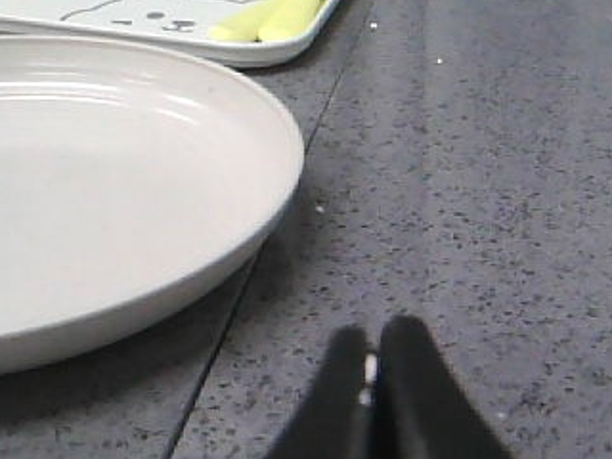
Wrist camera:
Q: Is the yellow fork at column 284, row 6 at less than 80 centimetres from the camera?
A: yes
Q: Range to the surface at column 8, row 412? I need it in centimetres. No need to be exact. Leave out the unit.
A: 23
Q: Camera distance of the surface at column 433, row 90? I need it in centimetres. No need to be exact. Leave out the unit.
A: 41
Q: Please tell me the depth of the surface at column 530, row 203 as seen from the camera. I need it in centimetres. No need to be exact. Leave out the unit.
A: 32
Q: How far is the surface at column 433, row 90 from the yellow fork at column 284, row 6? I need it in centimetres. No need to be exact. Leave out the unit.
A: 11
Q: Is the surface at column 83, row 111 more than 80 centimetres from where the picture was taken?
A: no
